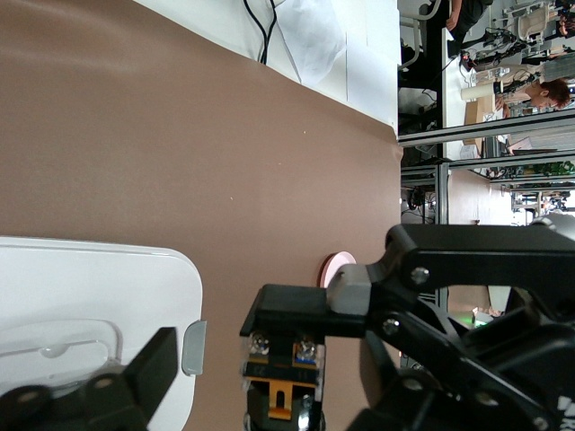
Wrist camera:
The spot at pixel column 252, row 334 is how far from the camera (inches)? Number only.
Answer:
5.6
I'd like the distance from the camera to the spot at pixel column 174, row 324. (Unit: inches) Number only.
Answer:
15.7
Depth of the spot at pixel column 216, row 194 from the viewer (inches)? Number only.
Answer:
25.0
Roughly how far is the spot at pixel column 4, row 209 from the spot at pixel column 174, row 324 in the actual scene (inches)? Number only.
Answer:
9.4
